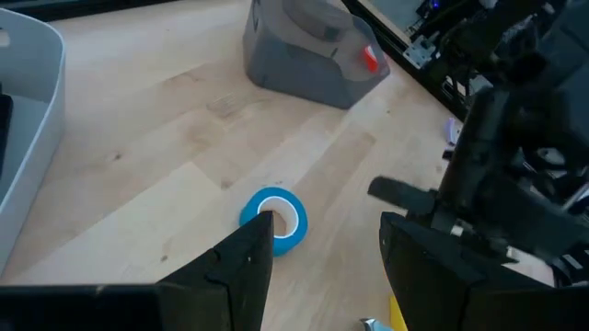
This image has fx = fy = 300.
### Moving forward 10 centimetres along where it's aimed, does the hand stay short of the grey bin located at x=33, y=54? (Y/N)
Y

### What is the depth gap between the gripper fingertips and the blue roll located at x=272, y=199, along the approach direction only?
16.6 centimetres

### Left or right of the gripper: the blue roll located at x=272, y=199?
left

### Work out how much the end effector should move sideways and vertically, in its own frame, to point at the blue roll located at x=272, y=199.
left 3.4 centimetres, down 7.2 centimetres

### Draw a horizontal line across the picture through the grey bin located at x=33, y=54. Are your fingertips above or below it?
below

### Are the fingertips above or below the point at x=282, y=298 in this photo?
above

